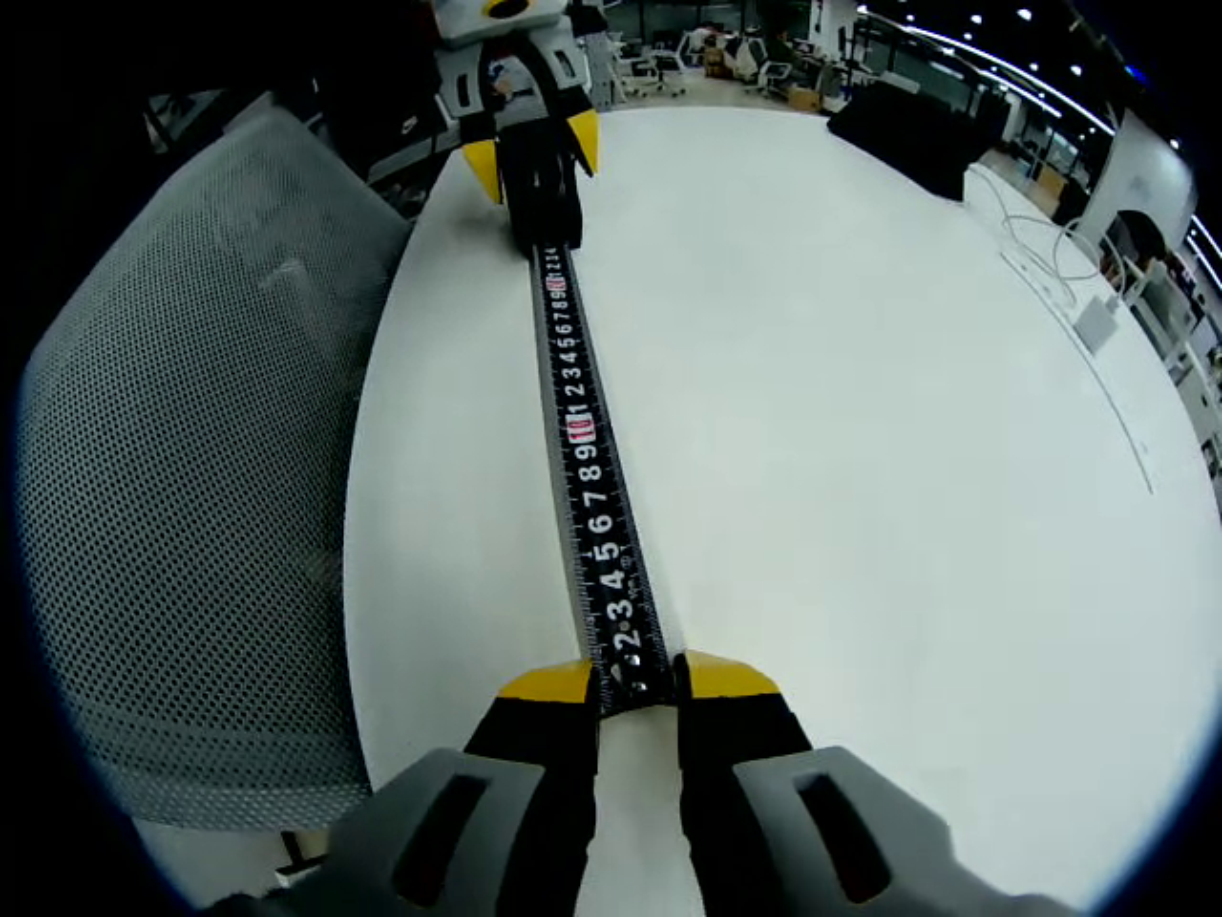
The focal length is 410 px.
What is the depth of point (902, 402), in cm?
17.1
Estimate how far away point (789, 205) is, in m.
0.263
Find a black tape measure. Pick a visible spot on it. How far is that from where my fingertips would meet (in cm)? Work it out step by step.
Where the fingertips would meet: at (638, 656), depth ≈ 12.5 cm
Black tape measure: at (608, 581), depth ≈ 13.1 cm
Forward = object depth − fingertip depth = 13.1 − 12.5 = 0.6 cm
Right of the fingertips ≈ -1.0 cm
Down from the fingertips ≈ -2.5 cm
Straight-line distance = √(forward² + right² + down²) = √(0.6² + (-1.0)² + (-2.5)²) = 2.8 cm
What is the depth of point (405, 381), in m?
0.196
